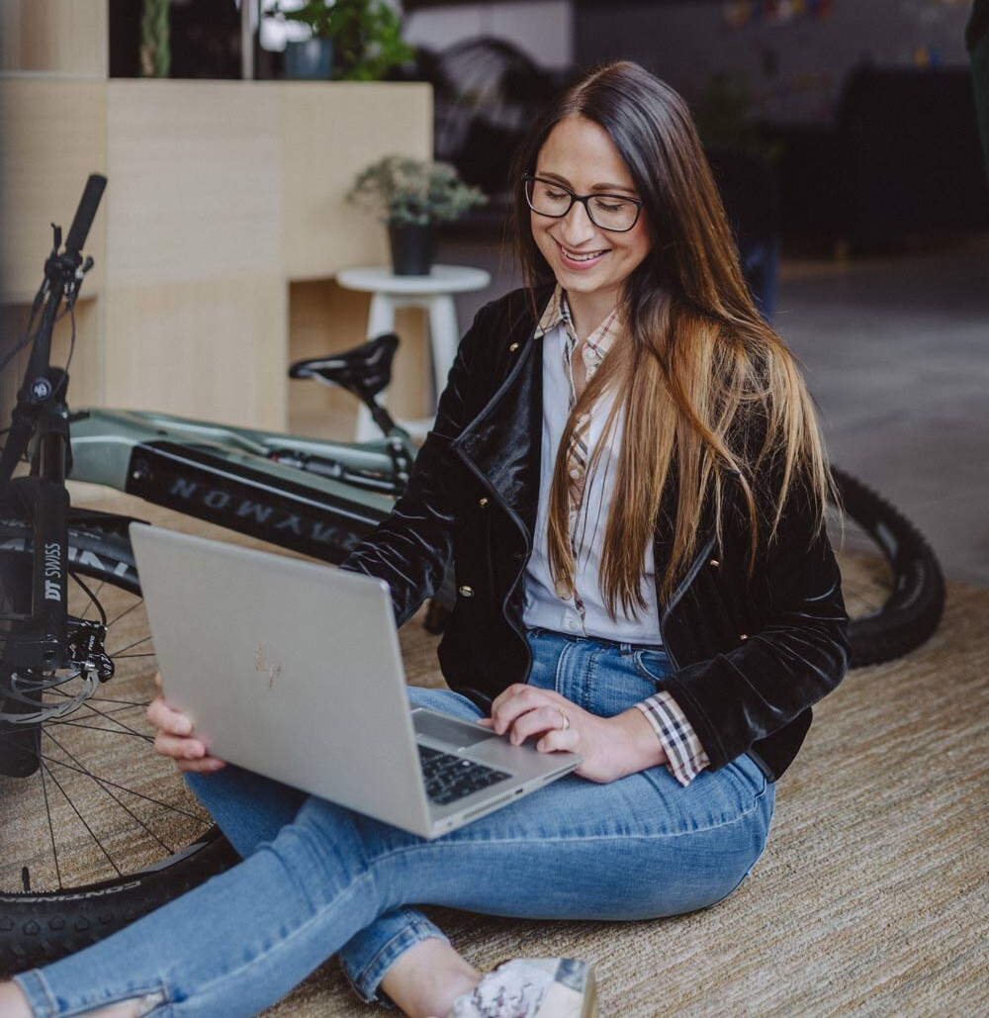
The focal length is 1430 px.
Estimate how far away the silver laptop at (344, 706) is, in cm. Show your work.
Edge pixels: (144, 599), (578, 763)
Physical size ≈ 39.2 cm
Apparent size = √((578 − 144)² + (763 − 599)²) = 464 px
Distance = focal length × physical size ÷ apparent size = 1430 × 39.2 ÷ 464 = 120.8 cm
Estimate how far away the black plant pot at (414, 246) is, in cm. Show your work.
Edge pixels: (411, 223), (411, 276)
Physical size ≈ 14.6 cm
Apparent size = 276 − 223 = 53 px
Distance = focal length × physical size ÷ apparent size = 1430 × 14.6 ÷ 53 = 393.9 cm
